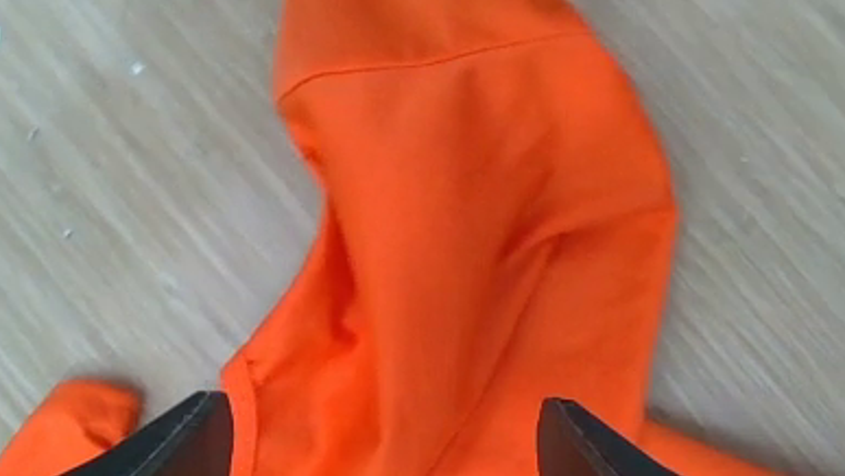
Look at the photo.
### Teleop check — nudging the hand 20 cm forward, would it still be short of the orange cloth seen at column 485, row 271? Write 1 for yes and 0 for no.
0

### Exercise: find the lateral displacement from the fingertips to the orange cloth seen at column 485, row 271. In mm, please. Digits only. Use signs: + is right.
35

